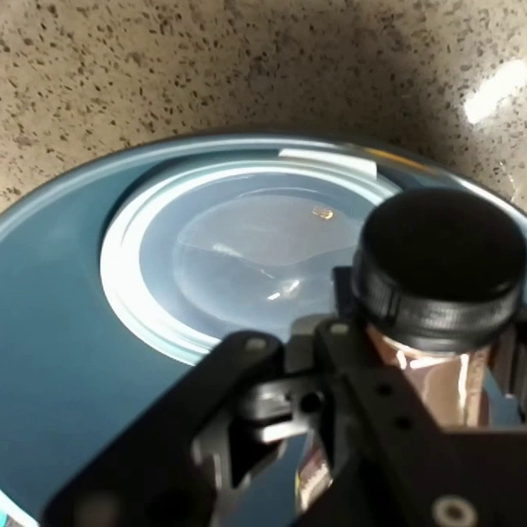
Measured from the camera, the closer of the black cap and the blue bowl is the black cap.
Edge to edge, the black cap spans 0.039 metres.
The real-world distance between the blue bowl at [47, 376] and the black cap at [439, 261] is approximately 0.226 metres.
